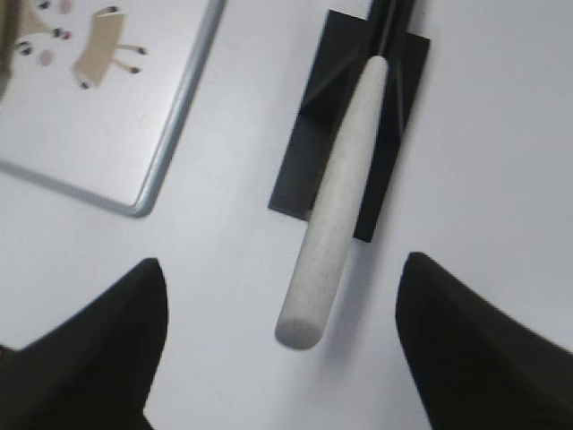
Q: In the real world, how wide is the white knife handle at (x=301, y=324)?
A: Around 1.8 centimetres
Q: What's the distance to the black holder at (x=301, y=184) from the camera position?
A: Around 31.7 centimetres
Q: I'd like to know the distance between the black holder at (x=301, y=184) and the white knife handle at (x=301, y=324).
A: Around 15.9 centimetres
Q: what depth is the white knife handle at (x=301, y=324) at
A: Around 16.9 centimetres
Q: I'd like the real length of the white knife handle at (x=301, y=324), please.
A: Around 12.7 centimetres
